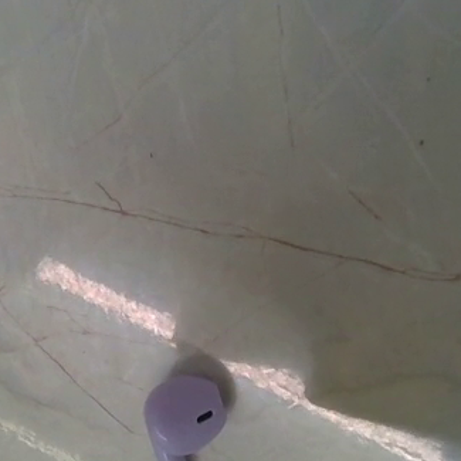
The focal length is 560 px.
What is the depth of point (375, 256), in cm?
9.4
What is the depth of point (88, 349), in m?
0.12
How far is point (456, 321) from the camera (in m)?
0.09
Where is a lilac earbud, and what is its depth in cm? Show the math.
Location: (185, 409)
Opposite edges: (155, 449), (221, 427)
Size in pixels = sqrt((221 - 155)^2 + (449 - 427)^2) = 70 px
Actual size: about 1.4 cm
Depth = focal length * actual size / size in pixels = 560 * 1.4 / 70 = 11.2 cm
